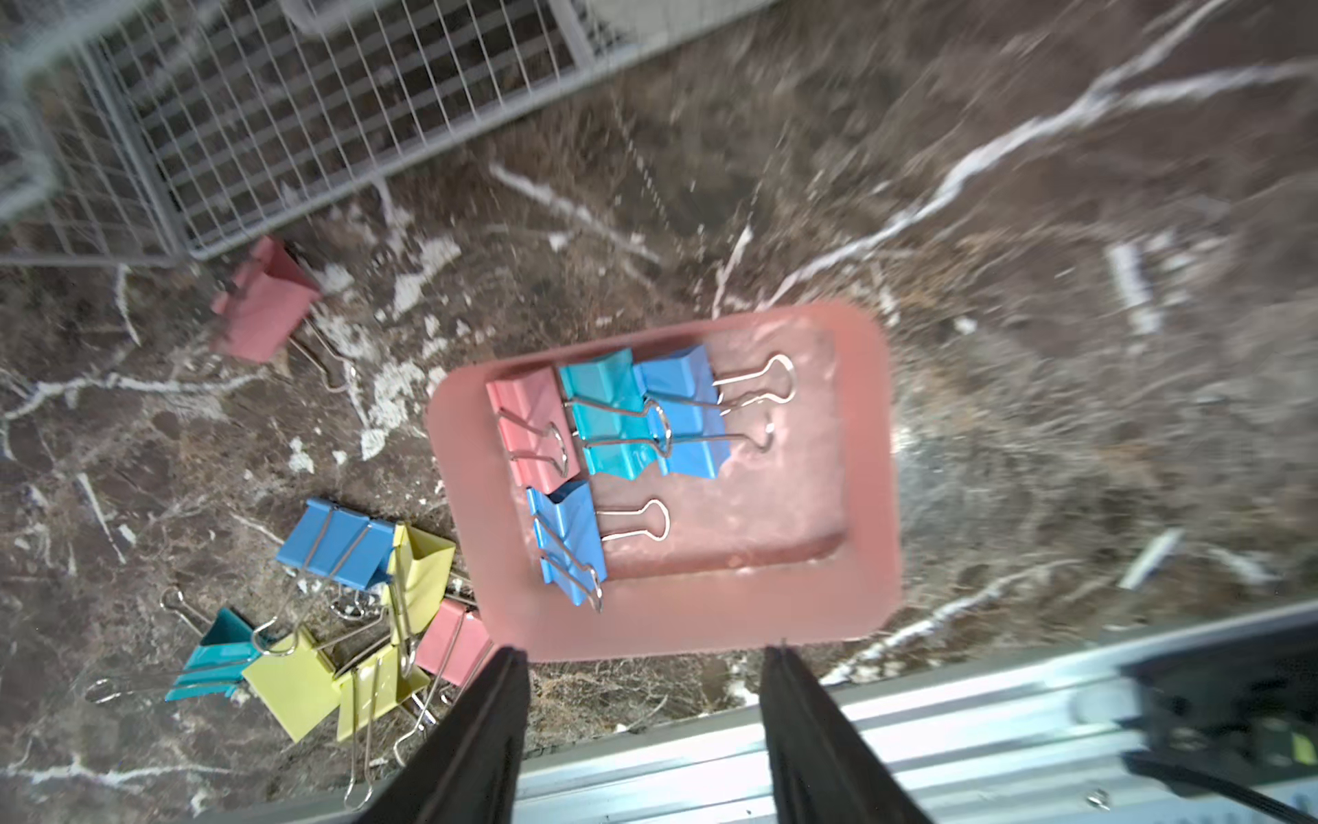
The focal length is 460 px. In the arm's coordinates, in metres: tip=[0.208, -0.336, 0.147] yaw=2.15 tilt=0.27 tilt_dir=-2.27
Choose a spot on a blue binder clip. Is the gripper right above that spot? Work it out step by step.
Blue binder clip: pixel (601, 390)
Spot straight below the gripper: (665, 473)
Offset right in the image ≈ -0.027 m
Offset up in the image ≈ 0.037 m
Image right, in the arm's axes = (cos(yaw), sin(yaw)) = (cos(2.15), sin(2.15)) = (-0.547, 0.837)
Image up, in the arm's axes = (-sin(yaw), cos(yaw)) = (-0.837, -0.547)
Move = offset right × image right + offset up × image up = -0.027 × (-0.547, 0.837) + 0.037 × (-0.837, -0.547) = (-0.016, -0.043) m
Target = tip + move = (0.208, -0.336) + (-0.016, -0.043) = (0.192, -0.379) m
Distance to move = √((-0.016)² + (-0.043)²) = 0.046 m
Lined up (within 0.02 m)? 0.046 ≥ 0.02, so no
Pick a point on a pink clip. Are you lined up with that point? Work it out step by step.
Pink clip: pixel (524, 399)
Spot straight below the gripper: (665, 473)
Offset right in the image ≈ -0.062 m
Offset up in the image ≈ 0.032 m
Image right, in the arm's axes = (cos(yaw), sin(yaw)) = (cos(2.15), sin(2.15)) = (-0.547, 0.837)
Image up, in the arm's axes = (-sin(yaw), cos(yaw)) = (-0.837, -0.547)
Move = offset right × image right + offset up × image up = -0.062 × (-0.547, 0.837) + 0.032 × (-0.837, -0.547) = (0.007, -0.069) m
Target = tip + move = (0.208, -0.336) + (0.007, -0.069) = (0.215, -0.405) m
Distance to move = √(0.007² + (-0.069)²) = 0.069 m
Lined up (within 0.02 m)? 0.069 ≥ 0.02, so no
